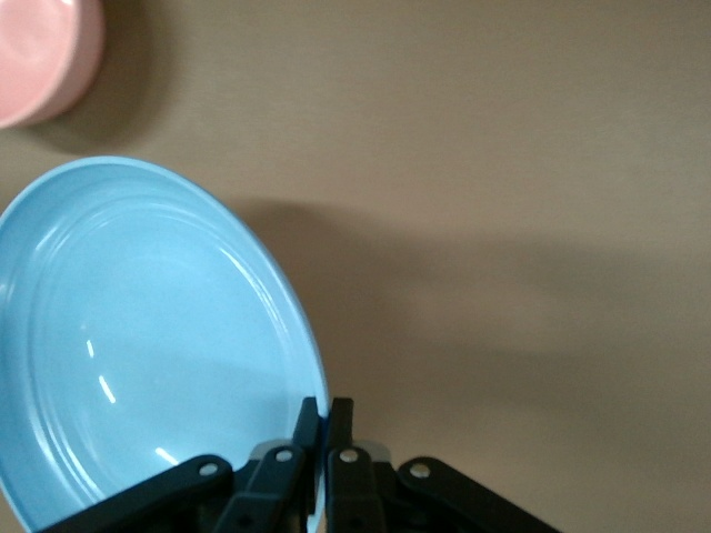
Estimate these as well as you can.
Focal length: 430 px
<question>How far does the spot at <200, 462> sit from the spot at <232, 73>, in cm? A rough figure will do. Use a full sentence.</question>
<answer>The actual distance between the spot at <232, 73> and the spot at <200, 462> is close to 24 cm.</answer>
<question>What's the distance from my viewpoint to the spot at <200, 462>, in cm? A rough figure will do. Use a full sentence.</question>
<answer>The depth of the spot at <200, 462> is 11 cm.</answer>
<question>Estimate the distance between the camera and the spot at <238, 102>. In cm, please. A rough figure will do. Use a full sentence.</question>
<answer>The camera's distance to the spot at <238, 102> comes out to 27 cm.</answer>
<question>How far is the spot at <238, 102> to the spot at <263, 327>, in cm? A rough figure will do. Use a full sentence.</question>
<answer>As the crow flies, the spot at <238, 102> to the spot at <263, 327> is 17 cm.</answer>
